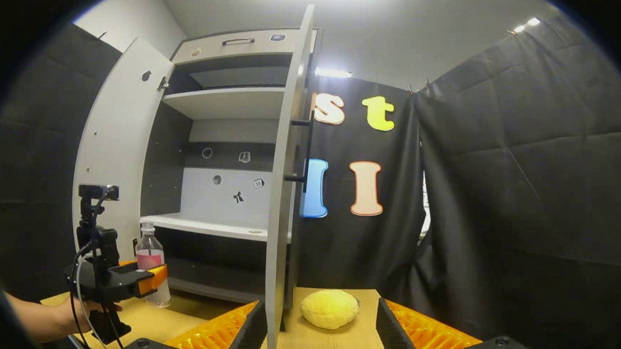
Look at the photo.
Which is at less depth: the bottle at (152,264) or the surface at (220,301)?
The bottle at (152,264).
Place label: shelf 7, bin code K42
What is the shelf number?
Shelf 7
In the actual world, the bottle at (152,264) is how far from the surface at (469,211)? [centimetres]
100.4 cm.
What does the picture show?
An open cabinet with shelves stands on a table before dark curtains, with a yellow object, colourful letters and a hand-held gripper by a bottle.
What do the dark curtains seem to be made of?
Black fabric
The surface at (209,103) is how far from the camera? [centimetres]
65.8 cm.
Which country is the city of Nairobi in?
Kenya
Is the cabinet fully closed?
No, its doors are standing open.
